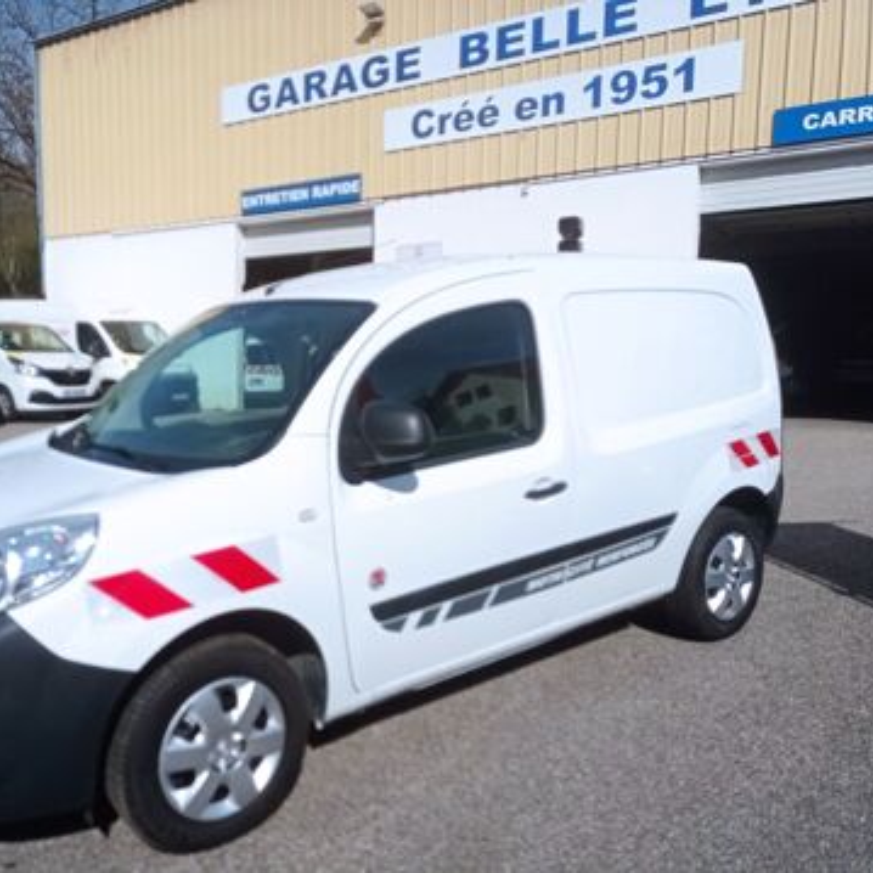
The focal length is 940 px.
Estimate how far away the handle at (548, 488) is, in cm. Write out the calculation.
Opposite edges: (523, 496), (566, 481)
Physical size ≈ 16.5 cm
Size in pixels = √((566 - 523)² + (496 - 481)²) = 46 px
Depth = focal length · physical size / size in pixels = 940 · 16.5 / 46 = 337.2 cm
